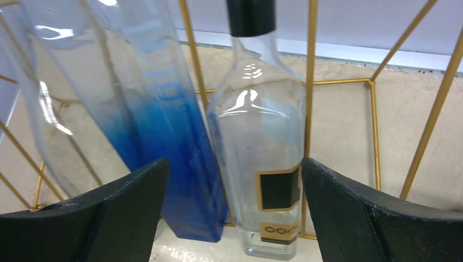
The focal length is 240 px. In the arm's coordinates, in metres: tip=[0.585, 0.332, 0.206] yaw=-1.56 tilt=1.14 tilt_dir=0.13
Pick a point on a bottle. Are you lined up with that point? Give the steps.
Bottle: pixel (256, 111)
Where the gripper would land if lowered vertically: (246, 182)
Offset right in the image ≈ 0.015 m
Offset up in the image ≈ 0.041 m
Image right, in the arm's axes = (cos(yaw), sin(yaw)) = (cos(-1.56), sin(-1.56)) = (0.011, -1.000)
Image up, in the arm's axes = (-sin(yaw), cos(yaw)) = (1.000, 0.011)
Move = offset right · image right + offset up · image up = 0.015 · (0.011, -1.000) + 0.041 · (1.000, 0.011) = (0.041, -0.015) m
New position = tip + move = (0.585, 0.332) + (0.041, -0.015) = (0.626, 0.317) m
Distance to move = √(0.041² + (-0.015)²) = 0.044 m
Lined up (within 0.02 m)? 0.044 ≥ 0.02, so no
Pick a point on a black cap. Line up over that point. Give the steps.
Black cap: pixel (251, 13)
Where the gripper would land if lowered vertically: (246, 182)
Offset right in the image ≈ 0.020 m
Offset up in the image ≈ 0.085 m
Image right, in the arm's axes = (cos(yaw), sin(yaw)) = (cos(-1.56), sin(-1.56)) = (0.011, -1.000)
Image up, in the arm's axes = (-sin(yaw), cos(yaw)) = (1.000, 0.011)
Move = offset right · image right + offset up · image up = 0.020 · (0.011, -1.000) + 0.085 · (1.000, 0.011) = (0.085, -0.019) m
New position = tip + move = (0.585, 0.332) + (0.085, -0.019) = (0.670, 0.313) m
Distance to move = √(0.085² + (-0.019)²) = 0.087 m
Lined up before moving (within 0.02 m)? 0.087 ≥ 0.02, so no
